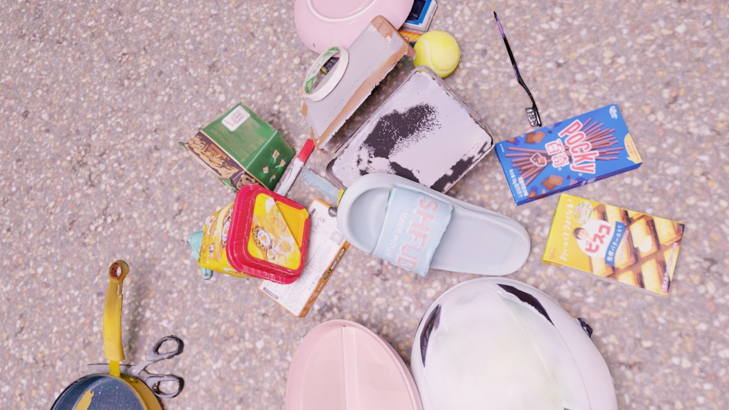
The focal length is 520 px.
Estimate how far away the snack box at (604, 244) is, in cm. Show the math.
Opposite edges: (550, 226), (676, 261)
Actual span ≈ 15.6 cm
Span in the image = √((676 − 550)² + (261 − 226)²) = 131 px
Depth = focal length × actual span ÷ span in the image = 520 × 15.6 ÷ 131 = 61.9 cm
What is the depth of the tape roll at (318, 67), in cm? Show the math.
Opposite edges: (342, 47), (309, 99)
Actual span ≈ 8.7 cm
Span in the image = √((342 − 309)² + (99 − 47)²) = 62 px
Depth = focal length × actual span ÷ span in the image = 520 × 8.7 ÷ 62 = 73.0 cm
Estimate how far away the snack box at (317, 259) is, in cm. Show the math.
Opposite edges: (334, 211), (278, 303)
Actual span ≈ 15.0 cm
Span in the image = √((334 − 278)² + (303 − 211)²) = 108 px
Depth = focal length × actual span ÷ span in the image = 520 × 15.0 ÷ 108 = 72.2 cm
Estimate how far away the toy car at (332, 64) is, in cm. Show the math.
Opposite edges: (323, 64), (380, 87)
Actual span ≈ 9.2 cm
Span in the image = √((380 − 323)² + (87 − 64)²) = 61 px
Depth = focal length × actual span ÷ span in the image = 520 × 9.2 ÷ 61 = 78.4 cm
